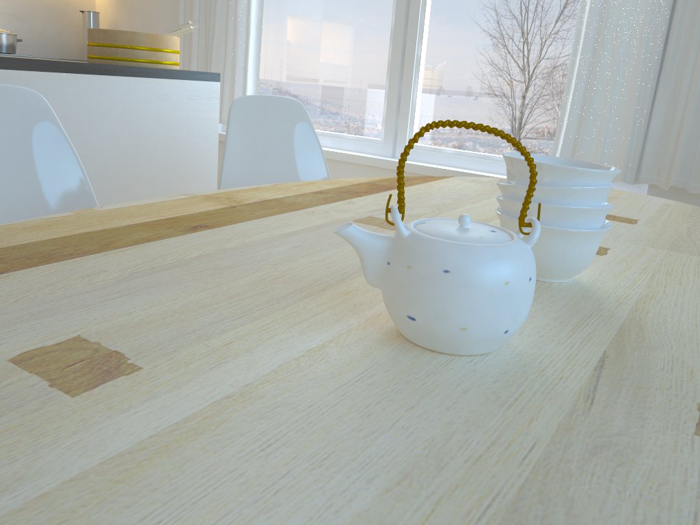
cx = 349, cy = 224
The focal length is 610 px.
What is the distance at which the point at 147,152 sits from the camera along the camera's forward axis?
2454 millimetres

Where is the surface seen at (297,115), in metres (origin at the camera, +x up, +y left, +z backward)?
(0.35, 0.17, -1.93)

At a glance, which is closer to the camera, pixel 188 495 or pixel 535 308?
pixel 188 495

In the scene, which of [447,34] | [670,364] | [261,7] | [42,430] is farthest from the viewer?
[261,7]

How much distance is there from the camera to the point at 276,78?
3948 mm

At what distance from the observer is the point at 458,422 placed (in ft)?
1.47

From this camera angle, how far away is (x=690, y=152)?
2552mm

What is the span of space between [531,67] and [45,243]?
8.98ft

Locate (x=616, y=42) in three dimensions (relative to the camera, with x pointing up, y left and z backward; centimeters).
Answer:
(80, -116, -265)

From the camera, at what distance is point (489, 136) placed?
3.23 meters

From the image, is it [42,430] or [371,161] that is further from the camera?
[371,161]

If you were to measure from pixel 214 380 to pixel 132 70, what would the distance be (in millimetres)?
2110

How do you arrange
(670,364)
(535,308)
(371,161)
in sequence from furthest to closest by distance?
(371,161) → (535,308) → (670,364)

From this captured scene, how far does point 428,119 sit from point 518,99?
515 mm

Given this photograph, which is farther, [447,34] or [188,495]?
[447,34]

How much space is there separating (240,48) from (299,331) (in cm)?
354

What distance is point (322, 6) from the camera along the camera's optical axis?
3672 millimetres

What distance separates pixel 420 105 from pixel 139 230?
271cm

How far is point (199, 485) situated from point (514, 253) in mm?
322

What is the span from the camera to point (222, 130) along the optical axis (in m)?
4.22

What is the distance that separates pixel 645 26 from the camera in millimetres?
2561

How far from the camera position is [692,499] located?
381 millimetres

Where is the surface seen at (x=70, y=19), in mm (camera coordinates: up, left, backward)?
(1540, 2100, -4549)
